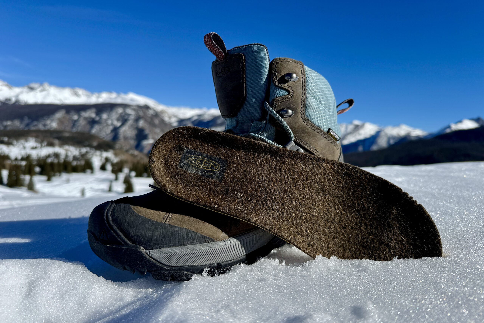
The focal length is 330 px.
The estimated length of the boot insole at x=294, y=194 is 0.261 meters.
To grasp the boot insole at x=294, y=194, the gripper must open about 0.074 meters.
The z-distance from the camera to the boot insole at x=294, y=194 is 0.284 meters.
